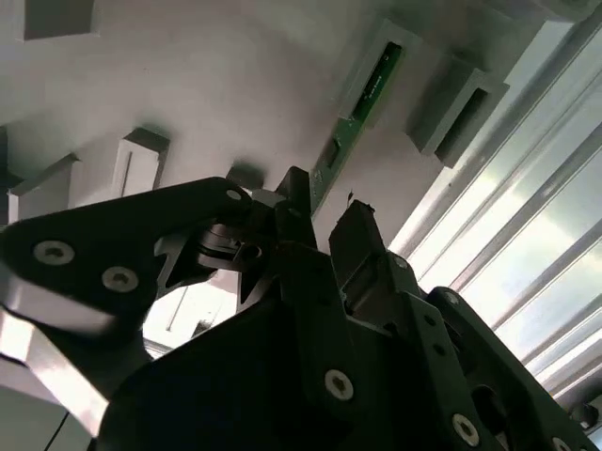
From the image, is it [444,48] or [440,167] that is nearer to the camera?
[444,48]

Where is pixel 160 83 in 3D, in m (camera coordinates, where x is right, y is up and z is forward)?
(-0.059, 0.059, 0.156)

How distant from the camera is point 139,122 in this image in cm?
16.5

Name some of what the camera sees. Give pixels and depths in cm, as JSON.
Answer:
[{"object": "ram", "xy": [363, 99], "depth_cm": 14.0}]

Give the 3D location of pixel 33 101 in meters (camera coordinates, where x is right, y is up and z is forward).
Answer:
(-0.118, 0.054, 0.164)

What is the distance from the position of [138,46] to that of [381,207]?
127mm

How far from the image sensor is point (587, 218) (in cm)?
18.9

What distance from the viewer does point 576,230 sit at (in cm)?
19.3

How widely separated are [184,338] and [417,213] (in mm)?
173

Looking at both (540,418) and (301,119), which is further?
(301,119)

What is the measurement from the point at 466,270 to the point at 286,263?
158mm

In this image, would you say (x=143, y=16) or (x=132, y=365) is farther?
(x=143, y=16)

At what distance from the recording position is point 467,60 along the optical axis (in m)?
0.146

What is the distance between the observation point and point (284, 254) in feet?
0.295

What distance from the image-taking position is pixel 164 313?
0.241 m

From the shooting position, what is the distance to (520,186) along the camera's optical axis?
182 mm

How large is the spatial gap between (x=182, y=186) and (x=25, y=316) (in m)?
0.049

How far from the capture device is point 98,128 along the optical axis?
16.8cm
